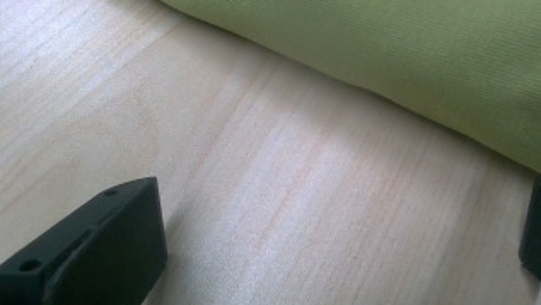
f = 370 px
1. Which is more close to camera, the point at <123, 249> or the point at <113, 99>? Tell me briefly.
Going with the point at <123, 249>.
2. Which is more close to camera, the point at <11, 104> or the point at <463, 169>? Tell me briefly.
Going with the point at <463, 169>.
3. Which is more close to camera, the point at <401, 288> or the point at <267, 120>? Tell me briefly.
Going with the point at <401, 288>.
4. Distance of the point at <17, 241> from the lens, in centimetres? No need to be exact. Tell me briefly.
10 centimetres, roughly.
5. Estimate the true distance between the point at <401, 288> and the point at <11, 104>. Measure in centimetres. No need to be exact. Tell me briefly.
Roughly 13 centimetres in a straight line.
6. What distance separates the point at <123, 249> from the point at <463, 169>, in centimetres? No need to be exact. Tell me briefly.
About 9 centimetres, straight-line.
